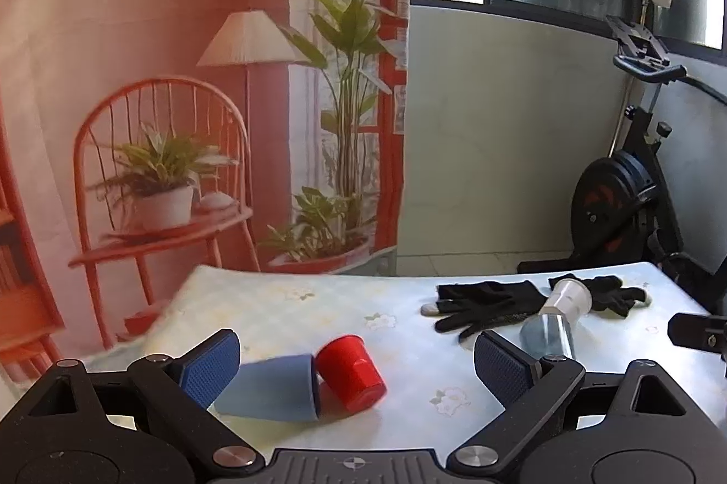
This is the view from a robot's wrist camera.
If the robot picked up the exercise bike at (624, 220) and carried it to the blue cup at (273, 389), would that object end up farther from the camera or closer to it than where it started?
closer

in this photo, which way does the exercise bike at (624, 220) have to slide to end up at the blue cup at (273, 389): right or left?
left

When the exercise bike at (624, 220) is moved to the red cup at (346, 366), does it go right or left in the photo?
left

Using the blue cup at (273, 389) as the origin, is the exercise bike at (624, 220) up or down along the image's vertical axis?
up

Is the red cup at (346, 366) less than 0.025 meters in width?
nope

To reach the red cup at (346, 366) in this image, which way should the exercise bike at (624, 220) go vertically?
down

